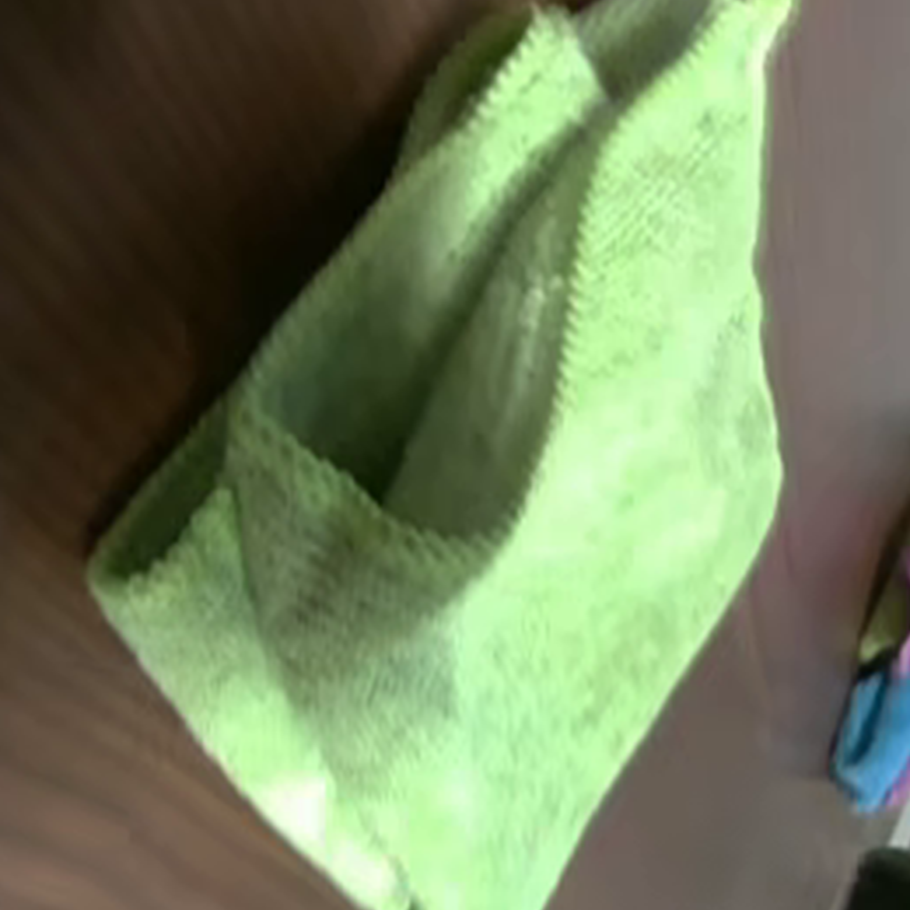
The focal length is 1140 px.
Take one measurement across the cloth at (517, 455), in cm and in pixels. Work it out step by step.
Actual span ≈ 13.8 cm
Edge pixels: (263, 813), (761, 115)
Apparent span = √((761 − 263)² + (813 − 115)²) = 857 px
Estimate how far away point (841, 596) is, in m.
0.53
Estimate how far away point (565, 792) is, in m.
0.22
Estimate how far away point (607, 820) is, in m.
0.34
